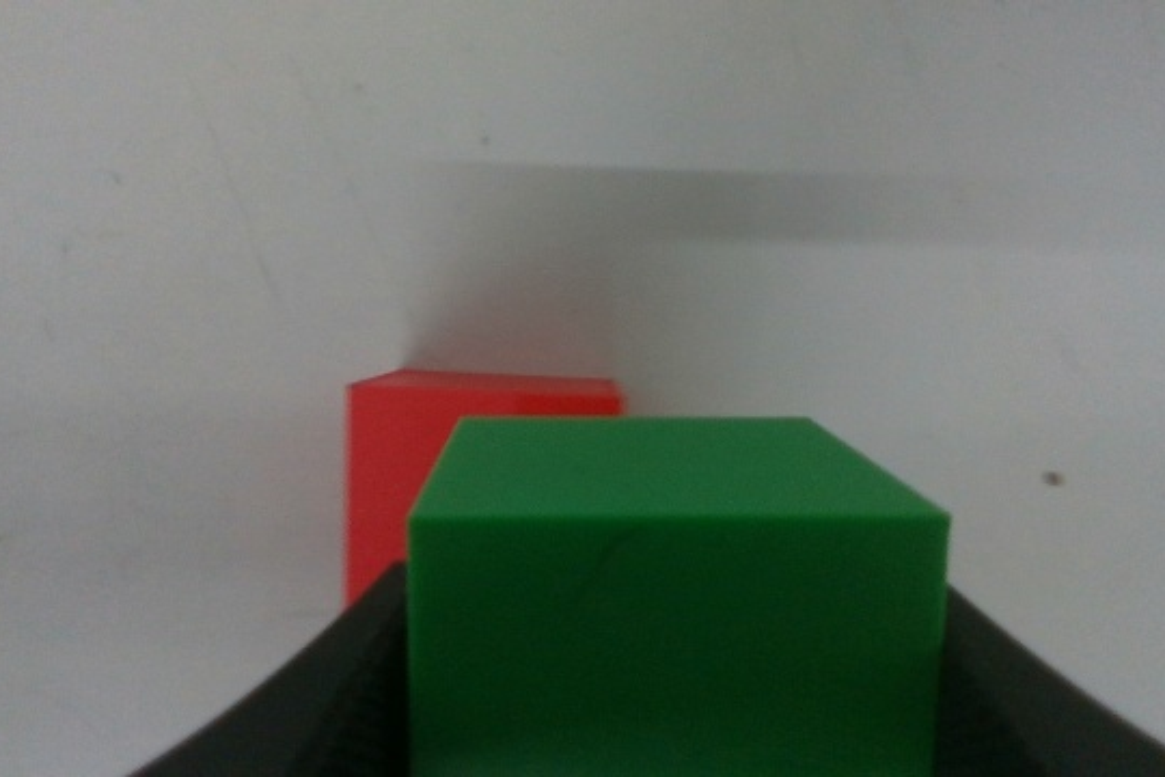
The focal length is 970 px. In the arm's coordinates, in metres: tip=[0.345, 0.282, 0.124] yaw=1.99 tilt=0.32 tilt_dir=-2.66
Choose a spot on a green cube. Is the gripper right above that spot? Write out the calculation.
Green cube: at (674, 588)
Where the gripper would land: (650, 646)
Gap right in the image ≈ 0.001 m
Gap up in the image ≈ 0.013 m
Image right, in the arm's axes = (cos(yaw), sin(yaw)) = (cos(1.99), sin(1.99)) = (-0.407, 0.913)
Image up, in the arm's axes = (-sin(yaw), cos(yaw)) = (-0.913, -0.407)
Move = gap right * image right + gap up * image up = 0.001 * (-0.407, 0.913) + 0.013 * (-0.913, -0.407) = (-0.012, -0.004) m
New position = tip + move = (0.345, 0.282) + (-0.012, -0.004) = (0.333, 0.278) m
Length of the move = sqrt((-0.012)^2 + (-0.004)^2) = 0.013 m
Lined up (within 0.02 m)? 0.013 < 0.02, so yes
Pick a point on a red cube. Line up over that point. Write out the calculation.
Red cube: at (387, 471)
Where the gripper would land: (650, 646)
Gap right in the image ≈ -0.050 m
Gap up in the image ≈ 0.011 m
Image right, in the arm's axes = (cos(yaw), sin(yaw)) = (cos(1.99), sin(1.99)) = (-0.407, 0.913)
Image up, in the arm's axes = (-sin(yaw), cos(yaw)) = (-0.913, -0.407)
Move = gap right * image right + gap up * image up = -0.050 * (-0.407, 0.913) + 0.011 * (-0.913, -0.407) = (0.010, -0.050) m
New position = tip + move = (0.345, 0.282) + (0.010, -0.050) = (0.355, 0.232) m
Length of the move = sqrt(0.010^2 + (-0.050)^2) = 0.051 m
Lined up to begin with (within 0.02 m)? 0.051 >= 0.02, so no
